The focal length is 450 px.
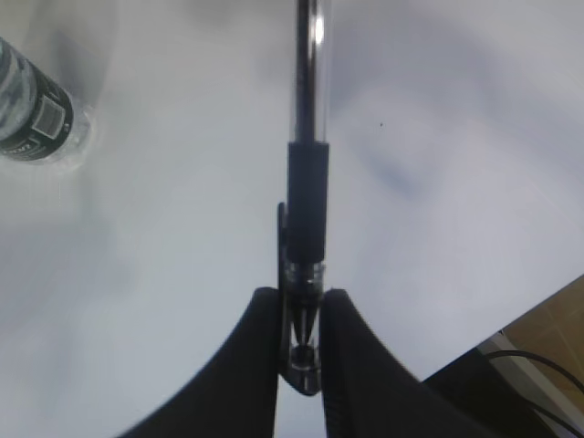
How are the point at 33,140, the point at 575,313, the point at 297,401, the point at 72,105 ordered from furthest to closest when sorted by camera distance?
the point at 575,313 > the point at 297,401 > the point at 72,105 > the point at 33,140

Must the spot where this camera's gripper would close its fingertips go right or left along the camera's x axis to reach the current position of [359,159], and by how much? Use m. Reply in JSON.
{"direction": "right", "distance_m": 0.050}

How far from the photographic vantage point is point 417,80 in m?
0.352

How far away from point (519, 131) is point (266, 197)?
0.205 metres

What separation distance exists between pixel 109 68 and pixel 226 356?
1.003ft

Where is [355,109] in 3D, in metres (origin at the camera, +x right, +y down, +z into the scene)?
(0.049, -0.073, 0.347)

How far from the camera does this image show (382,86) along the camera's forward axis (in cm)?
35.0

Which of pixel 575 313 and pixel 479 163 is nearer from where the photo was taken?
pixel 479 163

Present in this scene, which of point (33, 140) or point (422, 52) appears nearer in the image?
point (33, 140)

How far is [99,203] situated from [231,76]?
135 mm

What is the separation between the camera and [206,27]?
1.123ft

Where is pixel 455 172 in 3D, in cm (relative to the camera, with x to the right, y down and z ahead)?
(12.7, -2.5, 34.9)

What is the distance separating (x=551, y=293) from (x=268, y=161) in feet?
0.790

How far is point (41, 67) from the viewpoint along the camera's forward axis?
0.330 m

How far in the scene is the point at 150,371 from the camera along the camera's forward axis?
12.63 inches

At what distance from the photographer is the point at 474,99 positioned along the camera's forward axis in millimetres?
354

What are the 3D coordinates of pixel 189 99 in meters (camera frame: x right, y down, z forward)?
(-0.077, -0.079, 0.337)

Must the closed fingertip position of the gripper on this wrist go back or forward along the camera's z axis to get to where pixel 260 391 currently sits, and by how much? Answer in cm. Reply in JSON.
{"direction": "back", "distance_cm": 4.6}

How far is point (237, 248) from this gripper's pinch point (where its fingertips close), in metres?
0.216

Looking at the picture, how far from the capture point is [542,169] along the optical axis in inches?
14.00

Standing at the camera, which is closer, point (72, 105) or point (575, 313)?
point (72, 105)

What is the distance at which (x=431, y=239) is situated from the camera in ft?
1.130

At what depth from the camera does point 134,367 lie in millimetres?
320

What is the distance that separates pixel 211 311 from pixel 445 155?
0.214 metres

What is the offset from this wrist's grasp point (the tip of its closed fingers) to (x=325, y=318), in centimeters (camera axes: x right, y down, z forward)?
(0.5, -0.6, -1.8)

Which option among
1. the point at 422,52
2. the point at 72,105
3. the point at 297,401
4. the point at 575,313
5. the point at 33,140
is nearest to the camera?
the point at 33,140

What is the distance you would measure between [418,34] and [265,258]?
212 mm
